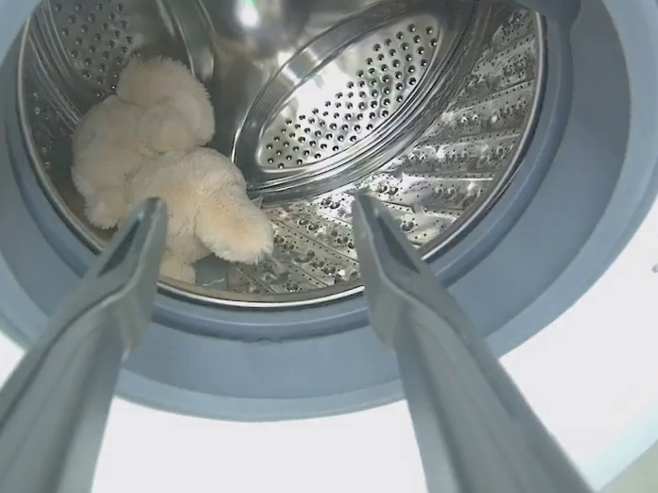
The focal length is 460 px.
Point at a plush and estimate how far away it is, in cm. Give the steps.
Position in the image: (141, 158)
Edges: (116, 90), (198, 260)
Size in pixels = √((198 - 116)² + (260 - 90)²) = 189 px
Real size ≈ 20.0 cm
Distance from the camera = focal length × real size / size in pixels = 460 × 20.0 / 189 = 48.7 cm
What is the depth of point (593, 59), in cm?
20.6
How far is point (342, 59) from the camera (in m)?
0.570
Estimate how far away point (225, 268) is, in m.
0.448
